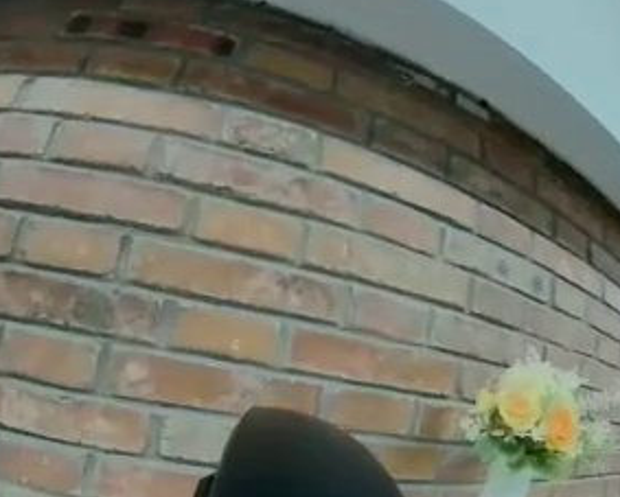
### Does the spot at pixel (193, 397) lie beyond 410 mm of the camera? Format: JSON
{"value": false}

### What distance is there between the spot at pixel (31, 187) and the spot at pixel (566, 406) in mm? Format: JSON
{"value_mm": 559}

### what depth is the spot at pixel (31, 187) at
In mm, please. Format: JSON
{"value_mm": 294}

### I want the depth gap: how far behind the spot at pixel (119, 95) is the spot at pixel (430, 202) in mm? Format: JSON
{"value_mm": 87}

### Is the spot at pixel (397, 478) at less than 600 mm from the camera? Format: JSON
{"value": true}

### What distance separates the spot at pixel (119, 95) from the spot at pixel (430, 202) in mm? Format: JSON
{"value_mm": 388}

### Not the pixel distance, the real one: how far is the spot at pixel (397, 478) from the spot at pixel (535, 397) in mm? Format: JSON
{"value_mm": 198}

